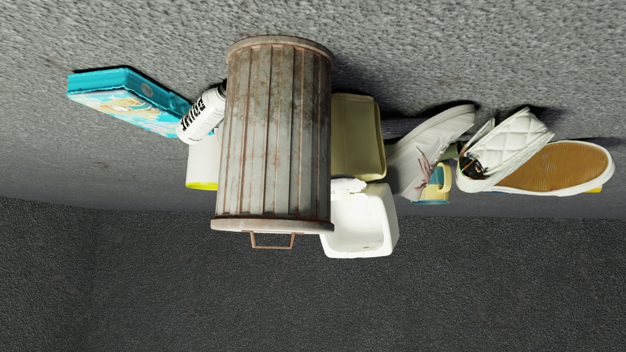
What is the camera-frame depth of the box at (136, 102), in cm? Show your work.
Edges: (70, 74), (181, 117)
True size across the line of sight ≈ 17.2 cm
Size in pixels = √((181 − 70)² + (117 − 74)²) = 119 px
Focal length ≈ 450 px
Depth = focal length × true size / size in pixels = 450 × 17.2 / 119 = 65.0 cm
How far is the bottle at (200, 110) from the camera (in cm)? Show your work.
Edges: (226, 80), (178, 137)
True size across the line of sight ≈ 10.0 cm
Size in pixels = √((226 − 178)² + (137 − 80)²) = 75 px
Depth = focal length × true size / size in pixels = 450 × 10.0 / 75 = 60.0 cm
